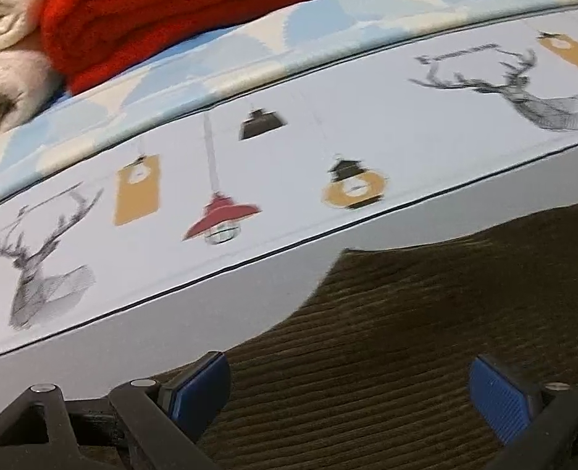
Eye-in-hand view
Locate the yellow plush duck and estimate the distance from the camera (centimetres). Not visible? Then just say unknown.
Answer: unknown
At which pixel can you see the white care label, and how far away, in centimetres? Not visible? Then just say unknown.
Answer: unknown
Does the deer-print bed sheet at column 304, row 133 sit beyond the 30 cm mark from the camera? Write 1 for yes and 0 for no. Not visible? Then just say unknown.
Answer: 1
